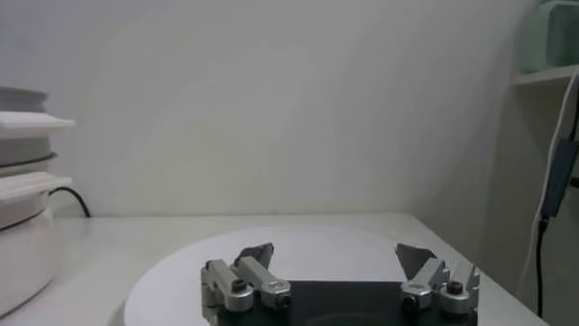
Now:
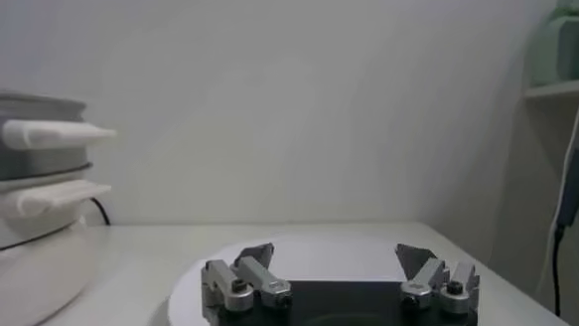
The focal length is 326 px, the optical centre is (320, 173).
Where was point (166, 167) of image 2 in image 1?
[145, 158]
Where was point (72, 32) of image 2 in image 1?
[42, 17]
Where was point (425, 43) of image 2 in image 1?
[410, 28]
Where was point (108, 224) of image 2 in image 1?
[88, 216]
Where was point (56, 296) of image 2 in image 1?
[13, 292]
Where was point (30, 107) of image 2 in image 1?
out of view
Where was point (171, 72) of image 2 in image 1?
[147, 59]
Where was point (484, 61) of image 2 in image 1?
[471, 47]
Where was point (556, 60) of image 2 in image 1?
[545, 45]
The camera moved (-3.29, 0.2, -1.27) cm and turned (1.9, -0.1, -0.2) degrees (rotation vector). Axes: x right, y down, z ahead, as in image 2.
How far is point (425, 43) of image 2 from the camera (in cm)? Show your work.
In image 1: (410, 28)
Lens distortion: small
Without the rotation = (410, 28) rotated by (-1.9, 0.1, 0.2) degrees = (410, 41)
Disparity in x = 410 - 425 = -15 px
Pixels from centre = 410 - 320 = 90 px
Depth = (focal length × move right - pixels from centre × move ahead) / disparity = (326 × (-3.29) - 90 × (-1.27)) / (-15) = (-1072.54 - (-114.3)) / (-15) = -958.24 / (-15) = 63.9 cm
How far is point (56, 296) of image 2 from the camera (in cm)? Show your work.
In image 1: (13, 292)
Lens distortion: small
Without the rotation = (13, 292) rotated by (-1.9, 0.1, 0.2) degrees = (10, 303)
Disparity in x = 10 - 56 = -46 px
Pixels from centre = 10 - 320 = -310 px
Depth = (focal length × move right - pixels from centre × move ahead) / disparity = (326 × (-3.29) - (-310) × (-1.27)) / (-46) = (-1072.54 - 393.7) / (-46) = -1466.24 / (-46) = 31.9 cm
